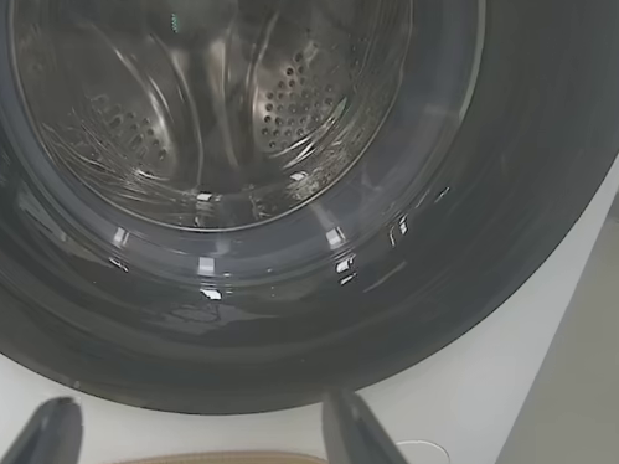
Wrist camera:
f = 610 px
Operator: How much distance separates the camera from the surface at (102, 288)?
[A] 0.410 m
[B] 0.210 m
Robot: [A]
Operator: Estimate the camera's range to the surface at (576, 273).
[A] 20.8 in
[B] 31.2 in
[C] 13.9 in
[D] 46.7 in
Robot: [A]
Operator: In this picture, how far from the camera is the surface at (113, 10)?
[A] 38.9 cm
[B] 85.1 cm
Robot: [A]
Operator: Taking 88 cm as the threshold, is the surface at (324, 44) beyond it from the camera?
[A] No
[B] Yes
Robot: [A]
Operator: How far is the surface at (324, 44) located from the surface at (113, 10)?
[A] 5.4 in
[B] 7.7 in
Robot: [A]
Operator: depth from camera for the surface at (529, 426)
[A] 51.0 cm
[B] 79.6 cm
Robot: [B]
